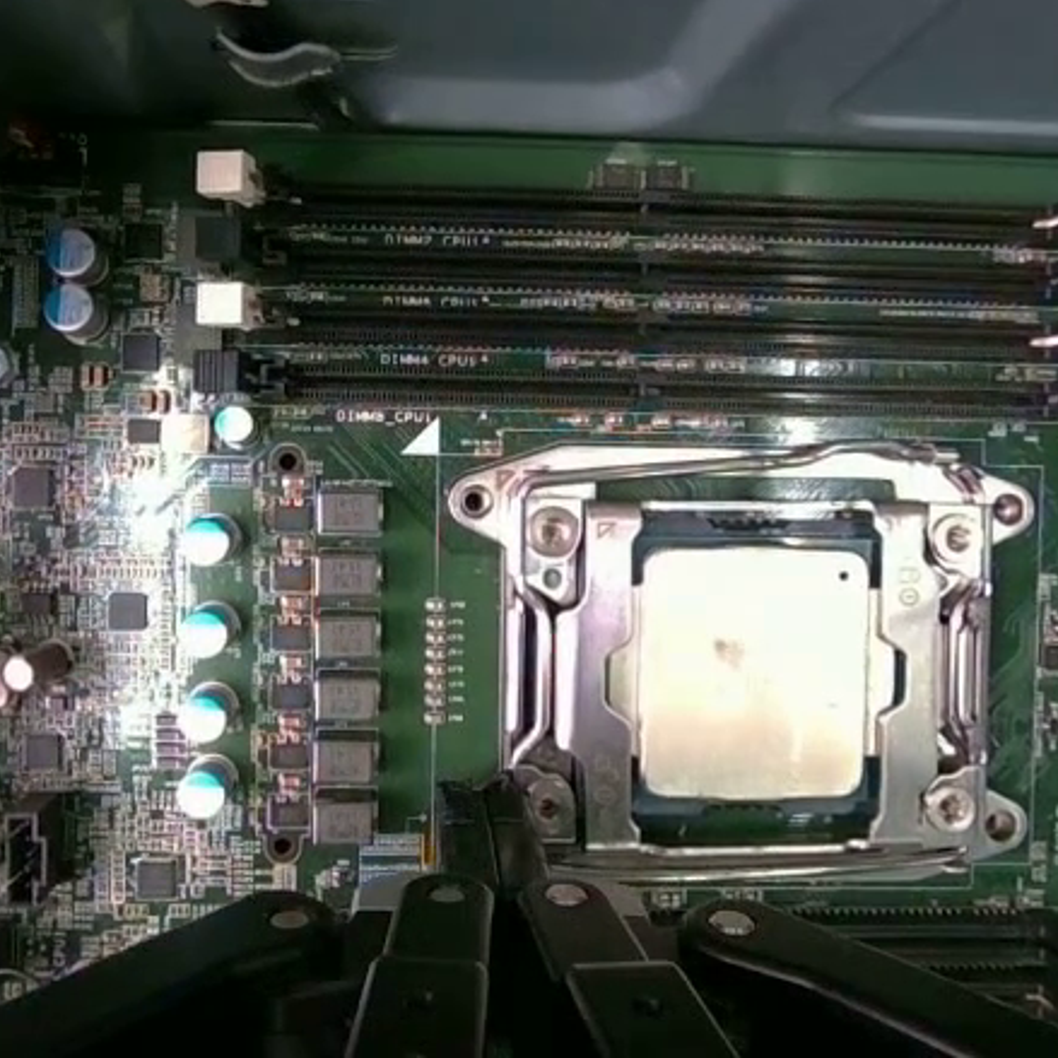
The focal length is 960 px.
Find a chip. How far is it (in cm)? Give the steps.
Position in the image: (348, 509)
Endpoints: (316, 512), (381, 512)
Size in pixels = 381 - 316 = 65 px
Real size ≈ 1.1 cm
Distance from the camera = focal length * real size / size in pixels = 960 * 1.1 / 65 = 16.2 cm
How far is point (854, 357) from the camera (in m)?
0.164
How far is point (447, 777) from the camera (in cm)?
16.4
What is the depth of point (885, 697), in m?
0.161
